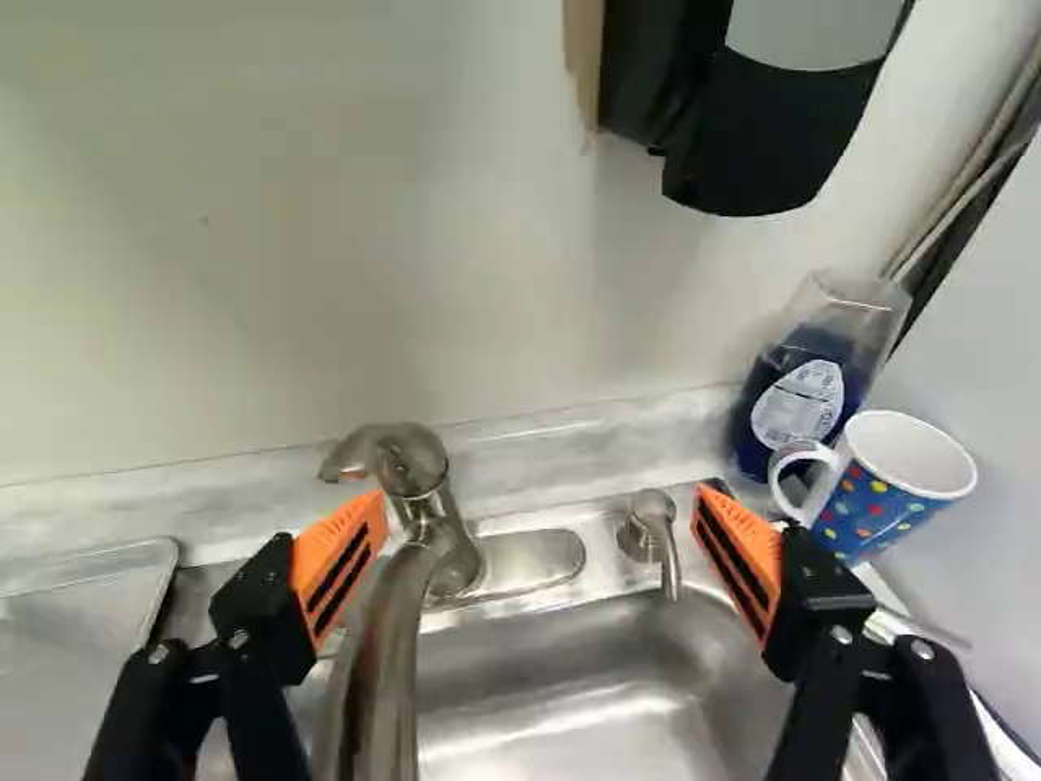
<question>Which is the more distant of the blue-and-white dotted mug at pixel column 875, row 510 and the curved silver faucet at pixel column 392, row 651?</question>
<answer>the blue-and-white dotted mug</answer>
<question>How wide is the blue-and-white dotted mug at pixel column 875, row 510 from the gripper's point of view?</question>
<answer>9.0 centimeters</answer>
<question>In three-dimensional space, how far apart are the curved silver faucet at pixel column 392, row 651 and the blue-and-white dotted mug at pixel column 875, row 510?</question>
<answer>35.4 centimeters</answer>
